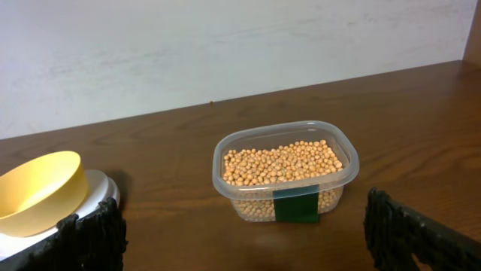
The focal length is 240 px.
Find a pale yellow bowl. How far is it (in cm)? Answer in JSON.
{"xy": [43, 187], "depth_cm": 33.9}
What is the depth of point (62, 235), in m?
0.070
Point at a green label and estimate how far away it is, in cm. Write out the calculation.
Pixel: (296, 208)
Opposite edges: (274, 204), (317, 204)
Apparent size = 317 − 274 = 43 px
True size ≈ 4.6 cm
Distance = focal length × true size ÷ apparent size = 240 × 4.6 ÷ 43 = 25.7 cm
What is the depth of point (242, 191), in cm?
24.2
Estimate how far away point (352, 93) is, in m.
0.539
